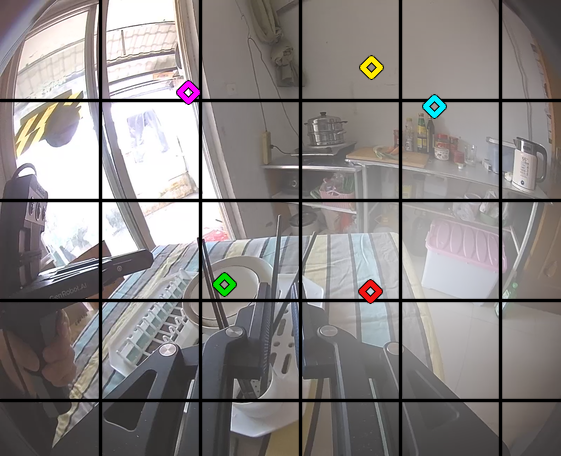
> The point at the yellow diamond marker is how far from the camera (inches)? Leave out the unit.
40.7
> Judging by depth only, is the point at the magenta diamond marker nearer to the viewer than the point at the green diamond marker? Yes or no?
no
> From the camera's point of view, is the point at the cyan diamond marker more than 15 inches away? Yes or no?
yes
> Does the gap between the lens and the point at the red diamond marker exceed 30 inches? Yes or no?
no
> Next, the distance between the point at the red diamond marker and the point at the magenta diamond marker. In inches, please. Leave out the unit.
59.8
